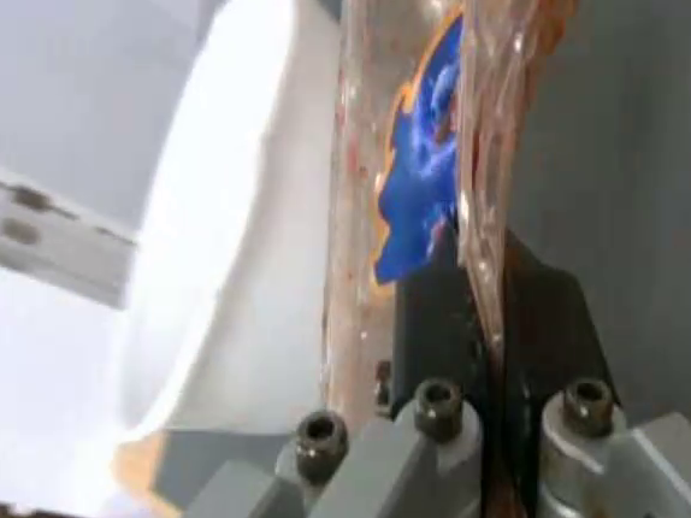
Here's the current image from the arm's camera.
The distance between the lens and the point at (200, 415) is 11.9 inches.
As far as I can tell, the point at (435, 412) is 3.5 inches from the camera.
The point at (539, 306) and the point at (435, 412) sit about 1.3 inches from each other.
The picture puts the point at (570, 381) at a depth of 3.8 inches.
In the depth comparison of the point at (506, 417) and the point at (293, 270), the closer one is the point at (506, 417).
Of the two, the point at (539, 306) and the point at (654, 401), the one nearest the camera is the point at (539, 306).
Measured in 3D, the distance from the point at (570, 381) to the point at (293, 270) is 7.5 inches.
